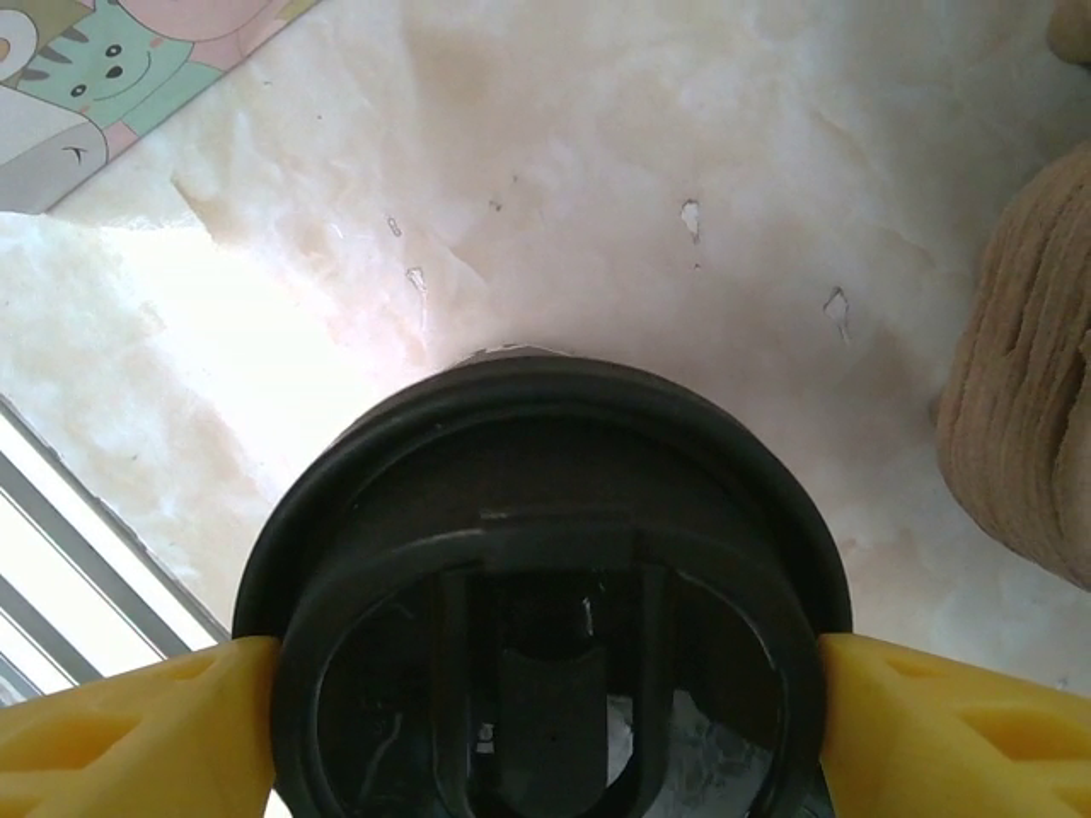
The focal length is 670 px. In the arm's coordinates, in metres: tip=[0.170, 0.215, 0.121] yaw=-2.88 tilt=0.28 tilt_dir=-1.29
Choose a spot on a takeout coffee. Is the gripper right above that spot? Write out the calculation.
Takeout coffee: pixel (546, 512)
Where the gripper would land: (550, 669)
Error right in the image ~ 0.000 m
Error up in the image ~ 0.028 m
Image right, in the arm's axes = (cos(yaw), sin(yaw)) = (cos(-2.88), sin(-2.88)) = (-0.966, -0.259)
Image up, in the arm's axes = (-sin(yaw), cos(yaw)) = (0.259, -0.966)
Move = error right * image right + error up * image up = 0.000 * (-0.966, -0.259) + 0.028 * (0.259, -0.966) = (0.007, -0.027) m
New position = tip + move = (0.170, 0.215) + (0.007, -0.027) = (0.177, 0.188) m
Distance to move = sqrt(0.007**2 + (-0.027)**2) = 0.028 m
Lined up (within 0.02 m)? 0.028 >= 0.02, so no
